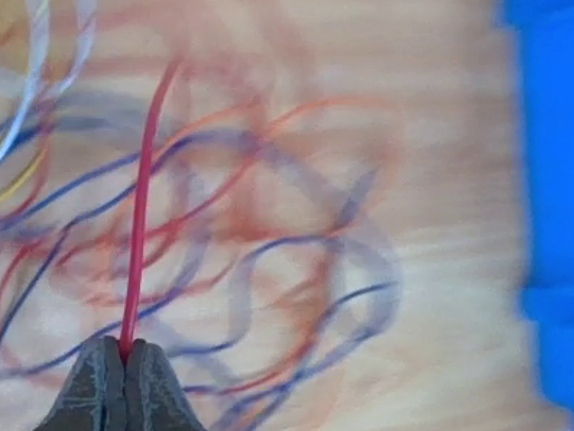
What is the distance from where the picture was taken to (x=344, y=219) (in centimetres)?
41.8

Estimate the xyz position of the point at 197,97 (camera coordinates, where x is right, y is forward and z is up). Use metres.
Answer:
(-0.038, 0.383, 0.048)

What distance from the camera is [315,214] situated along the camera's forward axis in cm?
41.1

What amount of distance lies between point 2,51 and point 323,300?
0.562ft

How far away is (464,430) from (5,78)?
0.865 ft

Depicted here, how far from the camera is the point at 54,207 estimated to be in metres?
0.351

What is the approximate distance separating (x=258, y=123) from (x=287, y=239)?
5.0 cm

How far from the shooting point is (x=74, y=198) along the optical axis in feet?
1.167

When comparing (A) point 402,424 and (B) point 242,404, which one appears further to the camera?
(A) point 402,424

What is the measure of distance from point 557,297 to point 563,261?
0.016 meters

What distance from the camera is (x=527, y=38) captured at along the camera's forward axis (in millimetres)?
468

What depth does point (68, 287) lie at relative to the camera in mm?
354

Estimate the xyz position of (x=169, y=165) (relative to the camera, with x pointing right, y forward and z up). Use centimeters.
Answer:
(-4.8, 37.6, 2.0)

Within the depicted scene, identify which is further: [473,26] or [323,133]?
[473,26]

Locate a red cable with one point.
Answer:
[140,208]

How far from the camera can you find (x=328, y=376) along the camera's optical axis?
414mm

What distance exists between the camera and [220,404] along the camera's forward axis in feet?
1.269
